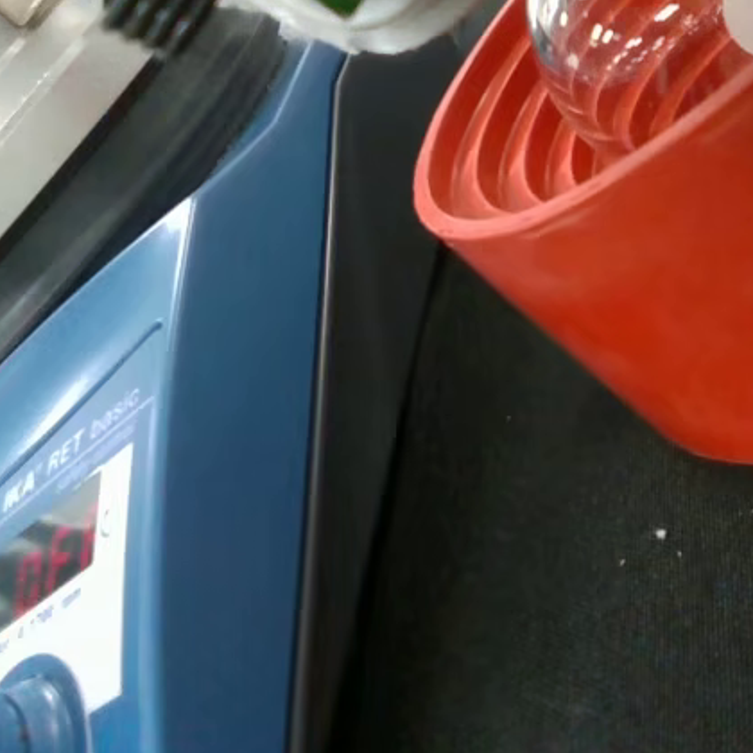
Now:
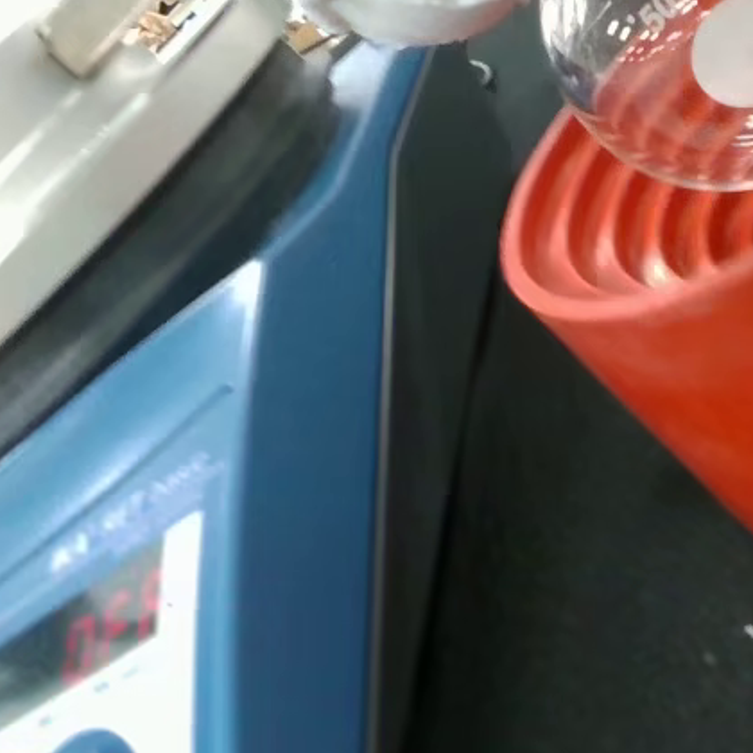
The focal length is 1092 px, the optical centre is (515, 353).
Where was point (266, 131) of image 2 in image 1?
[205, 72]
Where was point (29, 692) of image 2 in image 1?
out of view
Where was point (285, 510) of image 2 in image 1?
[216, 438]
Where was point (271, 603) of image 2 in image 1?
[200, 526]
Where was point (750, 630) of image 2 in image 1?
[659, 532]
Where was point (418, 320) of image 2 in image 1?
[362, 254]
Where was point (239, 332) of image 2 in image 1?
[171, 267]
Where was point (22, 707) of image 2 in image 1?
out of view
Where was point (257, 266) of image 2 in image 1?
[188, 204]
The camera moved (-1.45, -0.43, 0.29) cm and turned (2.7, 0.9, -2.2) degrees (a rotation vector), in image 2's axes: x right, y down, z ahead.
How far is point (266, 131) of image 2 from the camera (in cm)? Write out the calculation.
Match in image 1: (205, 72)
Lens distortion: small
Without the rotation = (205, 72) rotated by (-2.7, -0.9, 2.2) degrees = (200, 113)
Disparity in x = 200 − 266 = -66 px
Pixels from centre = 200 − 515 = -315 px
Depth = (focal length × move right − pixels from centre × move ahead) ÷ disparity = (1092 × (-1.45) − (-315) × 0.29) ÷ (-66) = (-1583.4 − (-91.35)) ÷ (-66) = -1492.05 ÷ (-66) = 22.6 cm
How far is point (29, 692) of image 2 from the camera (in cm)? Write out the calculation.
Match in image 1: out of view, so can't triangulate
Estimated depth ≈ 17.5 cm
